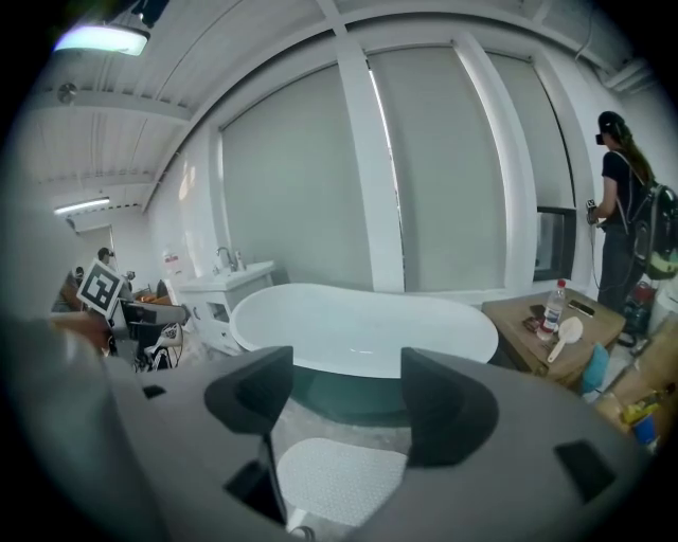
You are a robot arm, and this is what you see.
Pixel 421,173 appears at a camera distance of 94.5 centimetres.
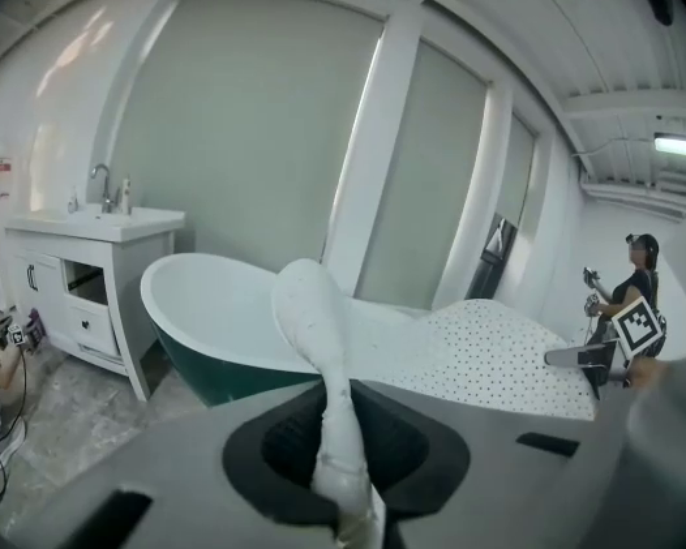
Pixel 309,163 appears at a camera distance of 107.1 centimetres.
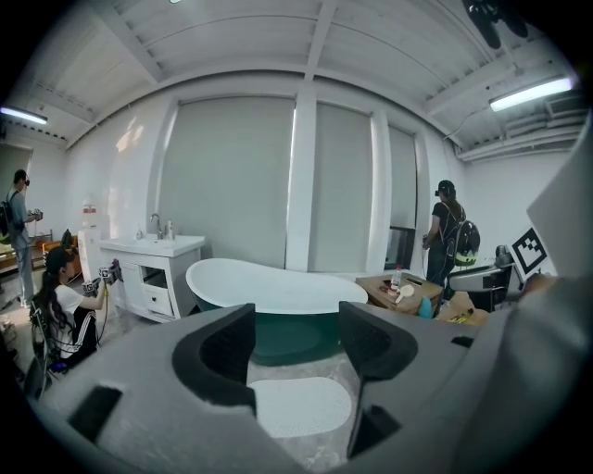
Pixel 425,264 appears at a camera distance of 158.3 centimetres.
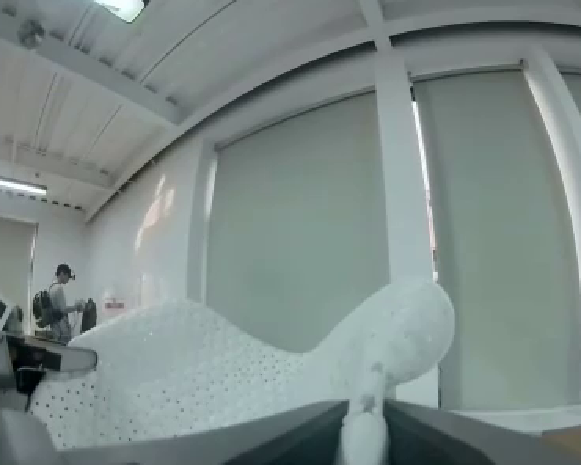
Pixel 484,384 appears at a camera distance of 75.2 centimetres.
